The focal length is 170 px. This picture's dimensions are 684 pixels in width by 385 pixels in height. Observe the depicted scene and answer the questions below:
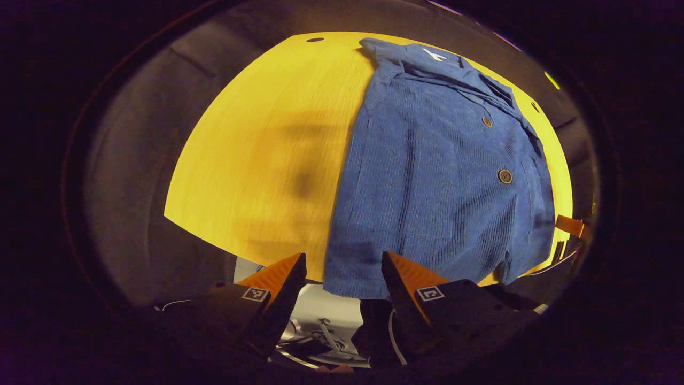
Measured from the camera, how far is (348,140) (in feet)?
0.676

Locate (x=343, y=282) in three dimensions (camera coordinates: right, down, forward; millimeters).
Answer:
(2, 106, 165)

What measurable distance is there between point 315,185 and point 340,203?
38 mm

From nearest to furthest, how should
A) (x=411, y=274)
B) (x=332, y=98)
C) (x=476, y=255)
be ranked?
(x=411, y=274)
(x=476, y=255)
(x=332, y=98)

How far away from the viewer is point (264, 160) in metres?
0.201

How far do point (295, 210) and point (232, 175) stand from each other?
10.9 cm

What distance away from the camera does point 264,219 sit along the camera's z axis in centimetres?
18.5

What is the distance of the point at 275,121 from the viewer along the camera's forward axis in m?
0.215

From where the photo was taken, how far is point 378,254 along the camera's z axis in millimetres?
171

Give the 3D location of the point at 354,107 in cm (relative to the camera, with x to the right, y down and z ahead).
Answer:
(1.9, -14.9, 21.9)

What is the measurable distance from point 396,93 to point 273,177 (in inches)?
9.39

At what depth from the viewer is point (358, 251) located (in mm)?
173

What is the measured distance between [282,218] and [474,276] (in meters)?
0.264

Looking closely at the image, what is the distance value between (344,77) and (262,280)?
34.7cm

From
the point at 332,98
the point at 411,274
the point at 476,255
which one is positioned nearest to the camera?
the point at 411,274

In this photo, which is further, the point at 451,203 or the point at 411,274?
the point at 451,203

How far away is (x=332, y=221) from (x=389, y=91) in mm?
246

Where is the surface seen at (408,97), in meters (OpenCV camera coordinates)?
(0.109, -0.183, 0.218)

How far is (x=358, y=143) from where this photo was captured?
0.648 ft

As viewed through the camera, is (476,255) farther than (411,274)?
Yes

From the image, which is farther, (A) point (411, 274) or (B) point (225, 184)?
(B) point (225, 184)

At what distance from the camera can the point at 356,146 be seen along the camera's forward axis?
7.74 inches

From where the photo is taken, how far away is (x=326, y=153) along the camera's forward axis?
202 mm
